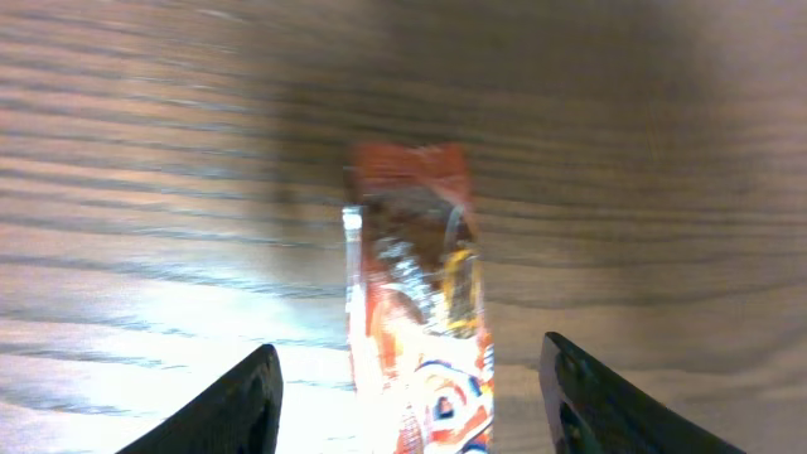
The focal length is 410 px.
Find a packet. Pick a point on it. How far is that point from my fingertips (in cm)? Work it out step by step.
Where the fingertips would meet: at (398, 375), depth ≈ 9.5 cm
Packet: at (419, 334), depth ≈ 12.9 cm
Forward = object depth - fingertip depth = 12.9 - 9.5 = 3.4 cm
Right of the fingertips ≈ 0.6 cm
Down from the fingertips ≈ 0.0 cm
Distance = √(forward² + right² + down²) = √(3.4² + 0.6² + 0.0²) = 3.5 cm
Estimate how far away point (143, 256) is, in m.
0.13
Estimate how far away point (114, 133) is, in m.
0.12
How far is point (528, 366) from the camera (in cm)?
16.6
